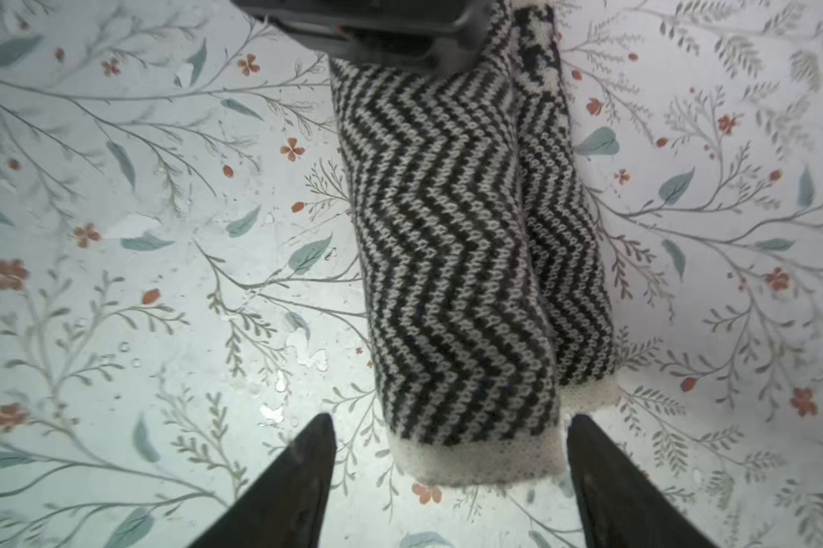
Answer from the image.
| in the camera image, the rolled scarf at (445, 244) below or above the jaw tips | above |
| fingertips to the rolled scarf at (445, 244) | left by 0.00 meters / up by 0.03 meters / forward by 0.06 meters |
